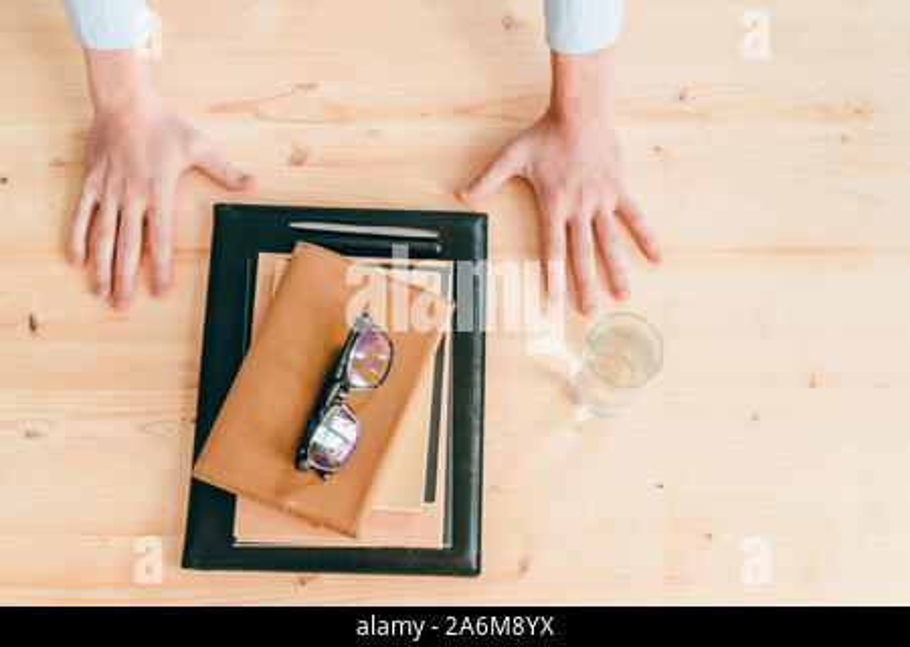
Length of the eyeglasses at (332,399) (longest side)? 126 millimeters
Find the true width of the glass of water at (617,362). 65 millimeters
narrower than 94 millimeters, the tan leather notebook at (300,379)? no
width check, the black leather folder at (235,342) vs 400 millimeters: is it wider no
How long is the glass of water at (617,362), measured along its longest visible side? 94 millimeters
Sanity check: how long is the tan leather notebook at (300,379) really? 210 millimeters
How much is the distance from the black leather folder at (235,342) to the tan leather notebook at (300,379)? 79 millimeters
